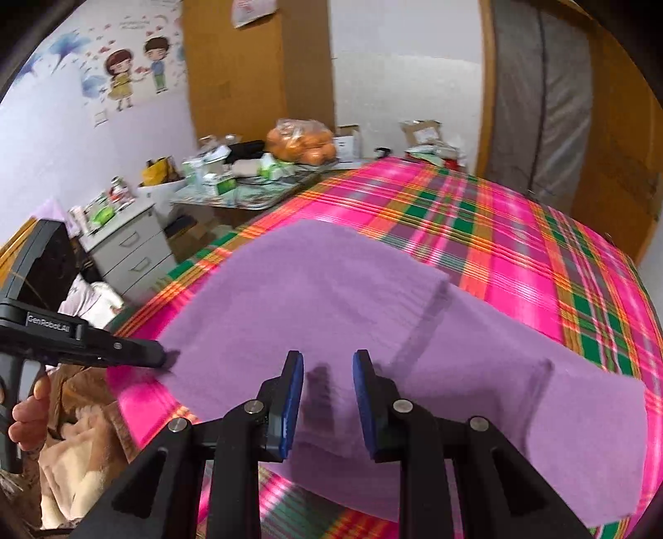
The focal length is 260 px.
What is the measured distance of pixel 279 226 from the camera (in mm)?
345

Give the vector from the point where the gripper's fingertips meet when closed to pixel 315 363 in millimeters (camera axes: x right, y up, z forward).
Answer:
(-10, -11, 33)

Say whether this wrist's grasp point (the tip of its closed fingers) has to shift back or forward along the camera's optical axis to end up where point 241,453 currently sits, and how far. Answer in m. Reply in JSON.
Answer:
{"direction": "back", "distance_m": 0.071}

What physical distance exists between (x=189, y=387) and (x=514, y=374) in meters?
0.24

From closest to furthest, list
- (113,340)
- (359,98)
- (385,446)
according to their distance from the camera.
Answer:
(385,446) → (113,340) → (359,98)

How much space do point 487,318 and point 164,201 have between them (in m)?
1.52

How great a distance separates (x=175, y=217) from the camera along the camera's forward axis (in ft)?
4.26

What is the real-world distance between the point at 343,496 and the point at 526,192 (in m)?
2.03

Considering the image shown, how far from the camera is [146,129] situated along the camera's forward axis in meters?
1.04

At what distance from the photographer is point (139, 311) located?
0.24 meters

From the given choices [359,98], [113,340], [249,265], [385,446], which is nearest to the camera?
[385,446]

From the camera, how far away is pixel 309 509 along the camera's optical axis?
0.11 metres

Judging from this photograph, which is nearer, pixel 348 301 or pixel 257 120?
pixel 348 301

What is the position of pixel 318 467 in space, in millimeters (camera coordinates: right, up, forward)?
(-6, -100, 120)

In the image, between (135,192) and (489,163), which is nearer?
(135,192)

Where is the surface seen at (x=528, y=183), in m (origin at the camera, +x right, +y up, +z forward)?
(1.408, 0.757, 1.267)

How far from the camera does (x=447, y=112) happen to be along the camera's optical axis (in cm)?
109.4

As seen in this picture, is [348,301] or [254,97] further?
[254,97]

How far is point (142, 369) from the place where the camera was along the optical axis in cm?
18.0

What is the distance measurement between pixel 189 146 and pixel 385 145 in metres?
1.36

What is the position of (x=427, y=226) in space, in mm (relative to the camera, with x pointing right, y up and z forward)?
(137, 90, 329)

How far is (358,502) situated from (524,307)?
0.24 metres

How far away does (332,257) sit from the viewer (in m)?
0.23

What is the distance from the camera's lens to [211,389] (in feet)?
0.53

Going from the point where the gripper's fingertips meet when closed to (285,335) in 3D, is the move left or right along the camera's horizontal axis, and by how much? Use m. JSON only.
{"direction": "left", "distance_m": 0.033}

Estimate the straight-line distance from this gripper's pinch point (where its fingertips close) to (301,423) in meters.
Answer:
0.04

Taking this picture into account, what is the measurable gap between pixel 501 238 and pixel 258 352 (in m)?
0.35
